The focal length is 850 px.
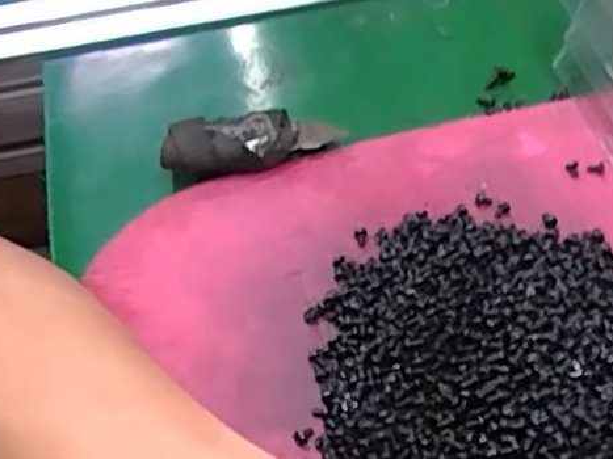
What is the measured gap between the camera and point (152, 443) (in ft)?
0.656

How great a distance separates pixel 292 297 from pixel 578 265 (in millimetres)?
101

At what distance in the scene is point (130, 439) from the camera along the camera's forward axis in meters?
0.201

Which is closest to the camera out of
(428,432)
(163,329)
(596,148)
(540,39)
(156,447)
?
(156,447)

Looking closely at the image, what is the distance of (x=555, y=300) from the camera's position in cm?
28.4

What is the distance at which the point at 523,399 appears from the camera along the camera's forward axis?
26.2cm

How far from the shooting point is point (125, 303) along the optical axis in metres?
0.305

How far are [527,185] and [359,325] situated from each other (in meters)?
0.092

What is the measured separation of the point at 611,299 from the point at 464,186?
70 millimetres

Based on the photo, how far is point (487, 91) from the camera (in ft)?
1.210

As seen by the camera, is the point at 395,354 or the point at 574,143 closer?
the point at 395,354

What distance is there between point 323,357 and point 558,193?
0.115 m

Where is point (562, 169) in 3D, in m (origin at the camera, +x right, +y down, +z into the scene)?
(0.099, -0.023, 0.332)

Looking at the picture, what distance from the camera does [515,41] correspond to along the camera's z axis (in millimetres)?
381

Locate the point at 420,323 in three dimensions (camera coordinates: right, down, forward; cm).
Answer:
(3.8, 3.1, 28.1)

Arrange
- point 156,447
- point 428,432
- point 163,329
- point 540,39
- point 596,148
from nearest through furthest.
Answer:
point 156,447 → point 428,432 → point 163,329 → point 596,148 → point 540,39

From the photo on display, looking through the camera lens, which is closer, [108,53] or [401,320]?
[401,320]

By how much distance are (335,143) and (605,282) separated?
0.116 metres

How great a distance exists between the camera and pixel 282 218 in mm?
321

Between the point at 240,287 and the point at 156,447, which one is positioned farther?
the point at 240,287

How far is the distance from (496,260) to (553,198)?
1.79 inches

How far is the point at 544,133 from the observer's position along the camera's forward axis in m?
0.344

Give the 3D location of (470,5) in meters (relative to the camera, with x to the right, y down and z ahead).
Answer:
(0.076, -0.104, 0.396)
